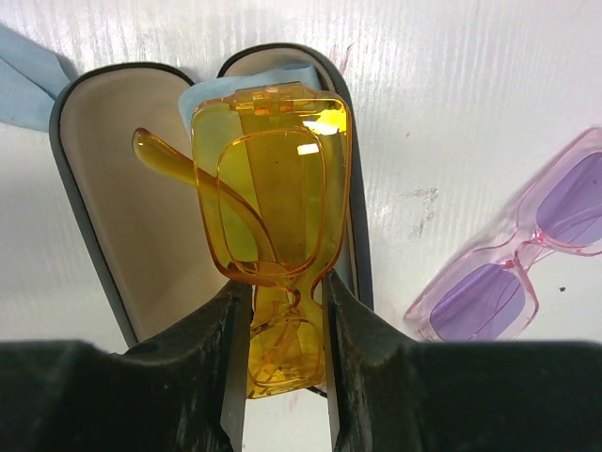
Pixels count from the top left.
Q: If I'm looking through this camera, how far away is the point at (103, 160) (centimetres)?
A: 11.8 centimetres
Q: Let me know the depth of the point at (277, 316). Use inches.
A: 5.0 inches
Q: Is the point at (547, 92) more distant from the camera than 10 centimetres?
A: yep
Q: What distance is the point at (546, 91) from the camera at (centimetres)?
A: 17.6 centimetres
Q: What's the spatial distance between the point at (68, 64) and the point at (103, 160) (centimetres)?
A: 5.6 centimetres
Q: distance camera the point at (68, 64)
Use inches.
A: 5.6 inches
